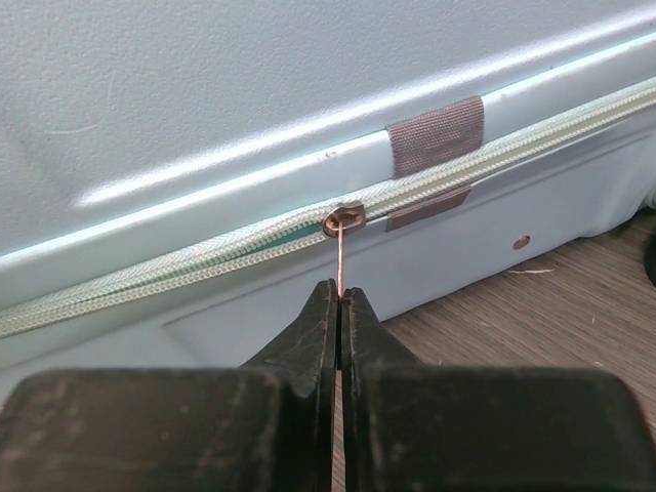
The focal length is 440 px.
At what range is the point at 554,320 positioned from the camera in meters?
0.232

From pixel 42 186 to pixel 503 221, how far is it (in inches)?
6.82

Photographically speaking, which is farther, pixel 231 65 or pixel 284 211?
pixel 284 211

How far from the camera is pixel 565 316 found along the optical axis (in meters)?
0.233

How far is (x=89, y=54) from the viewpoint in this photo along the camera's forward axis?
101 mm

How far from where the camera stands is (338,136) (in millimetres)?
131

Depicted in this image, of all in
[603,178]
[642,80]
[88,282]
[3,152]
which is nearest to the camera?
[3,152]

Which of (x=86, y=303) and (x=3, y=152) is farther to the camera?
(x=86, y=303)

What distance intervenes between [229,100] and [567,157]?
0.135 metres

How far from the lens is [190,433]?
0.106 feet

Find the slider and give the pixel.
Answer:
[342,218]

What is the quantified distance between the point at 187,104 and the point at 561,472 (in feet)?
0.367

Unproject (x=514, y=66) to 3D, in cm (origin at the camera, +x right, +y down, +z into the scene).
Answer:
(5.9, -5.7, 13.7)

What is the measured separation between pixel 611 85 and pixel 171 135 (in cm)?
15.1

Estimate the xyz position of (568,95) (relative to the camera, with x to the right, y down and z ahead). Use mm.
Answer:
(84, -52, 149)

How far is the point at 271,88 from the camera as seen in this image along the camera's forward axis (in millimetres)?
118

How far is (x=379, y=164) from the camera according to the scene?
0.455 feet

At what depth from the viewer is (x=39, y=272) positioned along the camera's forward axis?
12.4 centimetres
